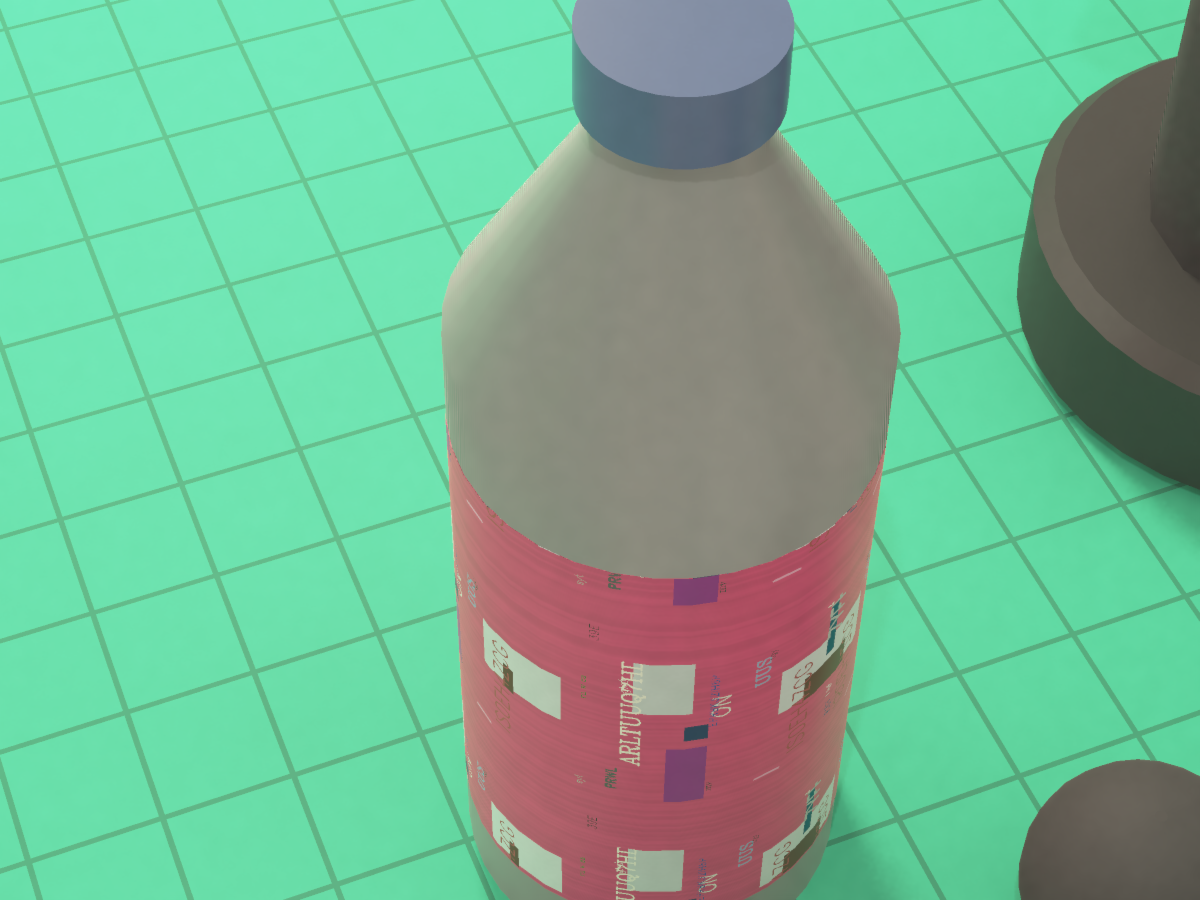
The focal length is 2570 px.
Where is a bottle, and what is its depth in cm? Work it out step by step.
Position in the image: (664, 475)
Opposite edges: (447, 450), (884, 450)
Span in pixels = 884 - 447 = 437 px
Physical span: about 6.7 cm
Depth = focal length * physical span / span in pixels = 2570 * 6.7 / 437 = 39.4 cm
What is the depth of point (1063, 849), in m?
0.445
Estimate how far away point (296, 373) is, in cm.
56.3
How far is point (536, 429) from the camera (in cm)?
37.0
